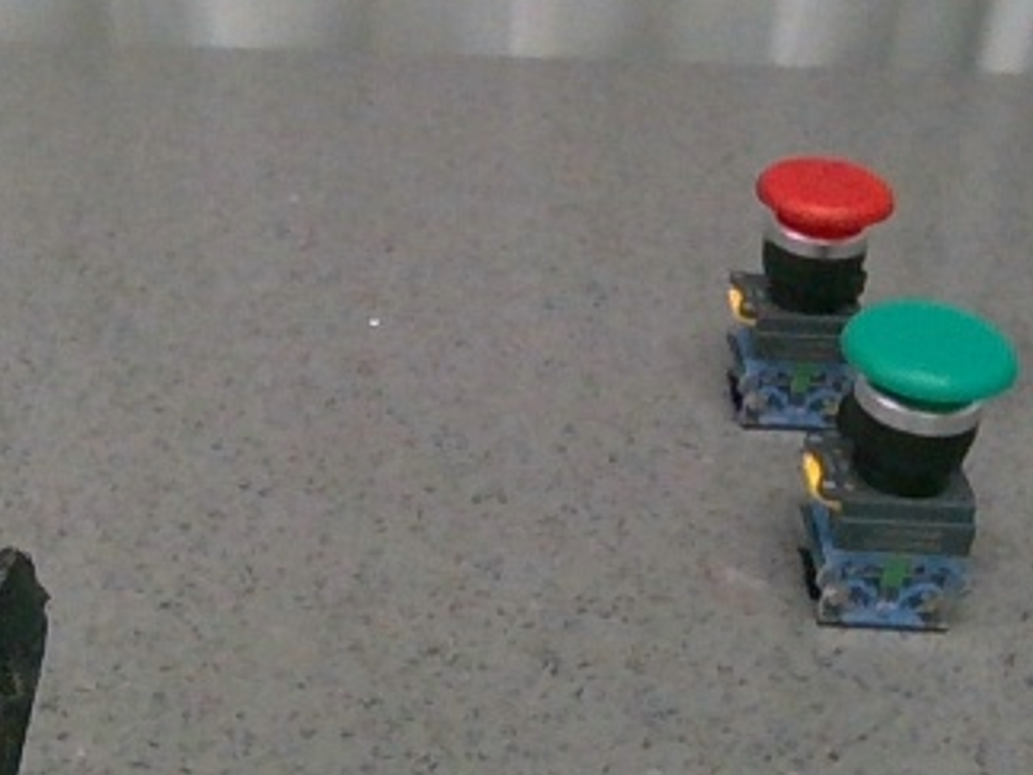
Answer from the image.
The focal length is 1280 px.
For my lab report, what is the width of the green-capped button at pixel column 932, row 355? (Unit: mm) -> 35 millimeters
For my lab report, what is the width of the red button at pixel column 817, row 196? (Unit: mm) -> 35 millimeters
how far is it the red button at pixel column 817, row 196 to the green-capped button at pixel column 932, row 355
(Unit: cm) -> 9.3 centimeters
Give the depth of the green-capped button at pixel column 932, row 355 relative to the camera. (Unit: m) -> 0.269 meters
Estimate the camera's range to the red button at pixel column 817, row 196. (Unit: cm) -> 35.2 centimeters
